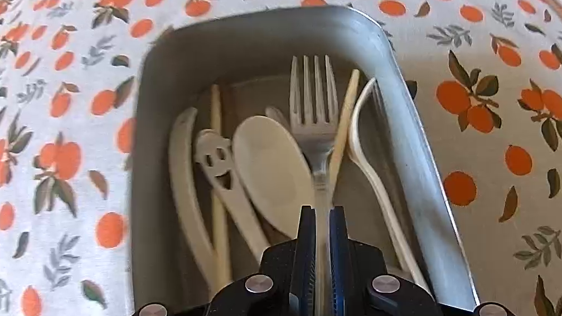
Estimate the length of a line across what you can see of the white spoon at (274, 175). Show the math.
True size: about 3.3 cm
Opposite edges: (245, 190), (305, 160)
Size in pixels = sqrt((305 - 245)^2 + (190 - 160)^2) = 67 px
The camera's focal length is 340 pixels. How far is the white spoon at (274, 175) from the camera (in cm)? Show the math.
Distance = focal length * true size / size in pixels = 340 * 3.3 / 67 = 16.7 cm
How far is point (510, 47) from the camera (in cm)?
24.4
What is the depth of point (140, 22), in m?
0.244
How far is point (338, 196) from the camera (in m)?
0.174
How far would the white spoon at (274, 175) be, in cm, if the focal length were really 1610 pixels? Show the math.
Distance = focal length * true size / size in pixels = 1610 * 3.3 / 67 = 79.3 cm
